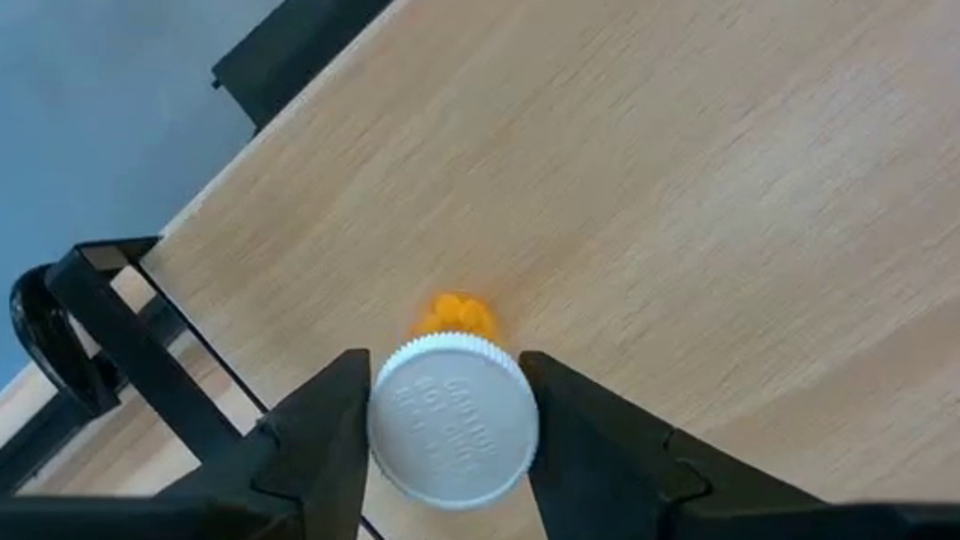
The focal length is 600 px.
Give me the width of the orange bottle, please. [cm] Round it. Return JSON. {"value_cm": 3}
